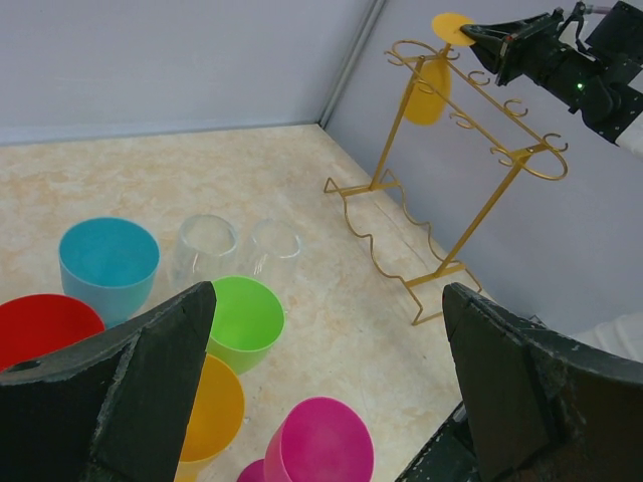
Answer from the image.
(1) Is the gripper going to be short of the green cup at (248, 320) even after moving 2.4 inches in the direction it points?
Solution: Yes.
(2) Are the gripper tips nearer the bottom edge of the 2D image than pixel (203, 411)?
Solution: No.
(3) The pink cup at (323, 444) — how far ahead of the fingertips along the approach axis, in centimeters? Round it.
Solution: Around 1 centimeter.
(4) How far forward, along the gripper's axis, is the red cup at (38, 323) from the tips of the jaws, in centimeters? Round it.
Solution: Around 7 centimeters.
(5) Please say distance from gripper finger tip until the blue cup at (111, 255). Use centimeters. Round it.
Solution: Around 34 centimeters.
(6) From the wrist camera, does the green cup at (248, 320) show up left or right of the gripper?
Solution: Left.
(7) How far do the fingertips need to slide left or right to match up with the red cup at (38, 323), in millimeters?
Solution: 232 millimeters to the left.
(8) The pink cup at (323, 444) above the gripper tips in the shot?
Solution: No.
